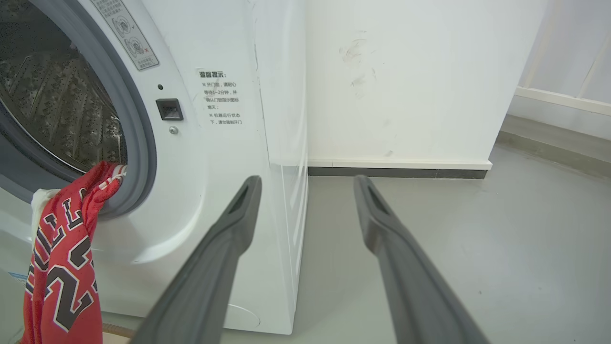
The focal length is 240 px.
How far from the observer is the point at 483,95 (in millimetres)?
735

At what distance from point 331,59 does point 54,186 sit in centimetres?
71.1

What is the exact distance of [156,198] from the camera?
30.8 centimetres

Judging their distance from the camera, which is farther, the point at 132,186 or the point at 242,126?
the point at 132,186

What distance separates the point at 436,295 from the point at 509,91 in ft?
3.105

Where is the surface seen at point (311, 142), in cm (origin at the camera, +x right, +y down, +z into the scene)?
(2.9, -10.3, 88.5)

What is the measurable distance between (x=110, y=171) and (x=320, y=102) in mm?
617

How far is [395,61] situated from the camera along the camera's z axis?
28.03 inches

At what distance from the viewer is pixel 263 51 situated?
20.2 cm

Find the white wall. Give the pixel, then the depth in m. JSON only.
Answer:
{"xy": [405, 76], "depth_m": 0.730}

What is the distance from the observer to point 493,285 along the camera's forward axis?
21.45 inches

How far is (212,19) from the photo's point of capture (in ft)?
0.562

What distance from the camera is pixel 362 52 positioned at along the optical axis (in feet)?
2.327

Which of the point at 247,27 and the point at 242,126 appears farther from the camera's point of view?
the point at 242,126

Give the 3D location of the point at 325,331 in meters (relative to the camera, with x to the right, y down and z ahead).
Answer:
(0.046, 0.337, 0.484)

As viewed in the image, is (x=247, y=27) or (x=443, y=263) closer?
(x=247, y=27)

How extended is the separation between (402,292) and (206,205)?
0.254 m

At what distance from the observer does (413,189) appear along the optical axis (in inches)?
33.83
